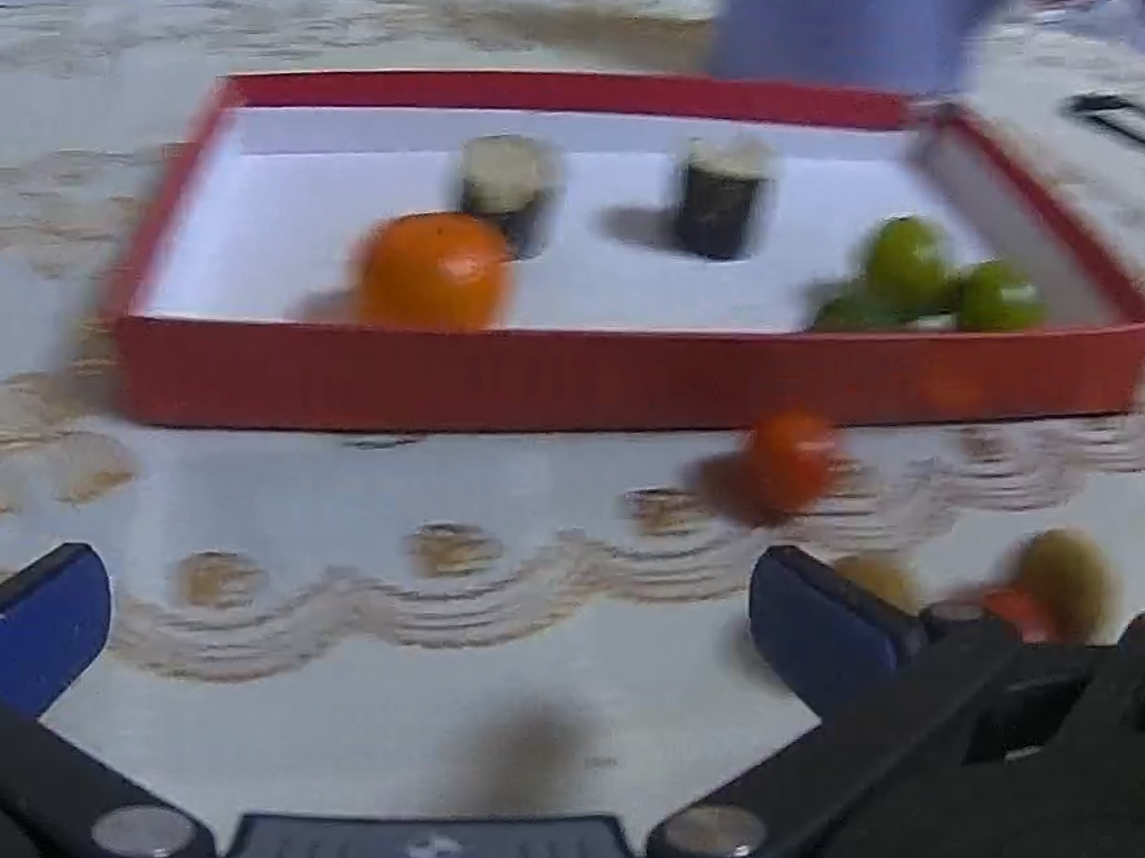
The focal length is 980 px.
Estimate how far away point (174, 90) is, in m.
0.469
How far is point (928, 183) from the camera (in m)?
0.393
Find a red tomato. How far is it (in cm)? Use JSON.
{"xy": [788, 459], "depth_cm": 21.7}
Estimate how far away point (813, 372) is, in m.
0.239
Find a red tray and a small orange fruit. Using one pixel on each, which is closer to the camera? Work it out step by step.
Red tray: at (193, 276), depth ≈ 30.5 cm
Small orange fruit: at (425, 271), depth ≈ 26.2 cm
Compare the depths: 26.2 < 30.5
Answer: small orange fruit
